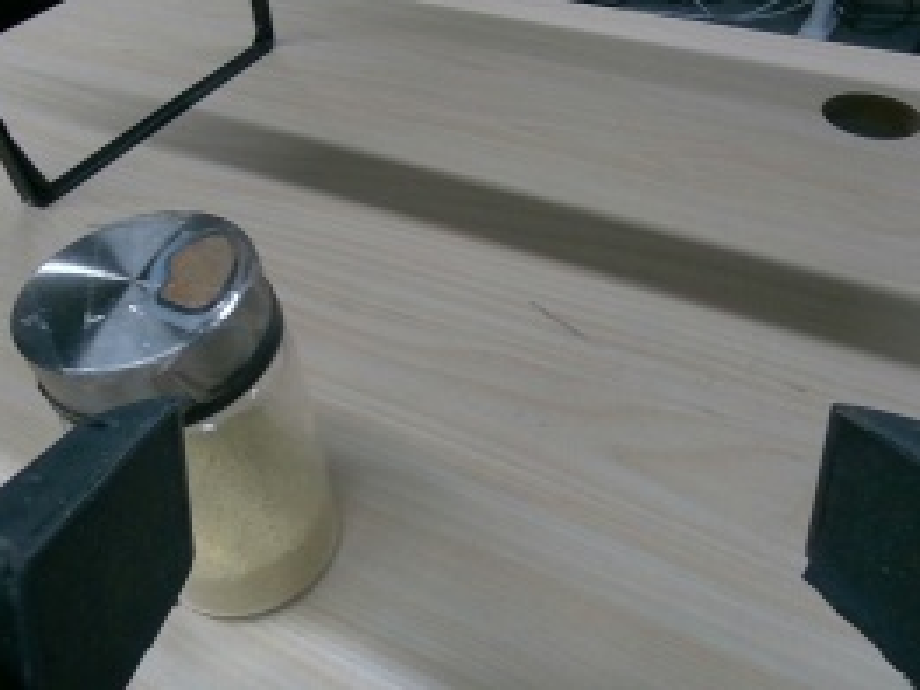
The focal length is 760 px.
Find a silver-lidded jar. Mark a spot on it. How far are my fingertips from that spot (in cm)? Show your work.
Where the fingertips would meet: at (489, 428), depth ~ 11.2 cm
Silver-lidded jar: at (148, 320), depth ~ 15.5 cm
Ahead = object depth - fingertip depth = 15.5 - 11.2 = 4.3 cm
Right of the fingertips ~ -6.6 cm
Down from the fingertips ~ -2.0 cm
Distance = sqrt(ahead**2 + right**2 + down**2) = sqrt(4.3**2 + (-6.6)**2 + (-2.0)**2) = 8.1 cm
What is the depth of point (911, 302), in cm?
30.4
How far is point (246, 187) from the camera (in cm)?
38.1
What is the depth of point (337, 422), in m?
0.276
